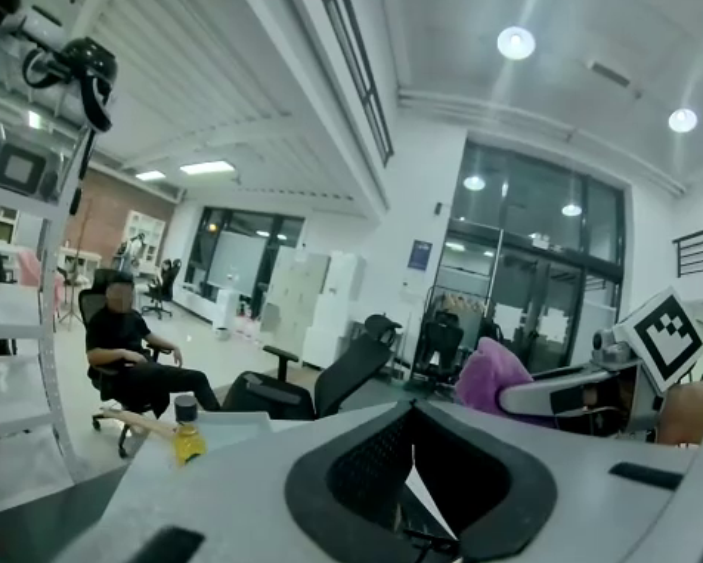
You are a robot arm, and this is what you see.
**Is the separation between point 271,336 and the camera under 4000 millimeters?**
yep

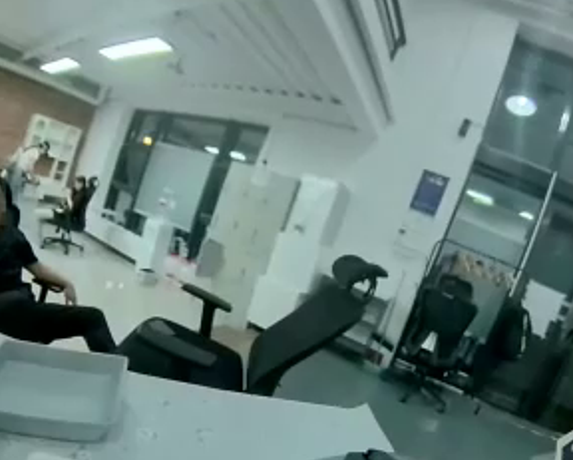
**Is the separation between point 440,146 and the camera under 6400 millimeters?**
yep

